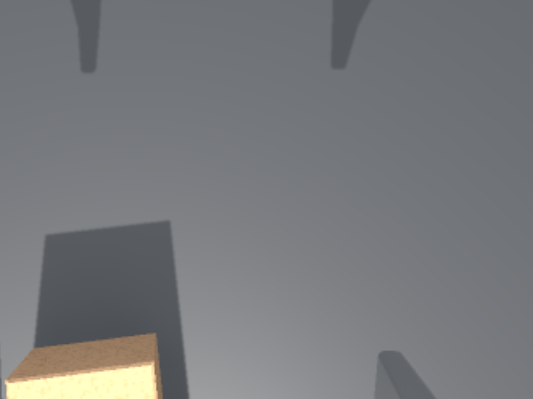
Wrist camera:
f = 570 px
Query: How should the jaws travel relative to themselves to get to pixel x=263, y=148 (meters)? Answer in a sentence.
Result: That's 0.026 m right, 0.028 m up and 0.096 m forward.
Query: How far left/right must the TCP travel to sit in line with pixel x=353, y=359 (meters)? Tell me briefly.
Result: Maybe 0.056 m right.
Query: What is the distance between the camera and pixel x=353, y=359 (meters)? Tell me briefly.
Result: About 0.198 m from the camera.
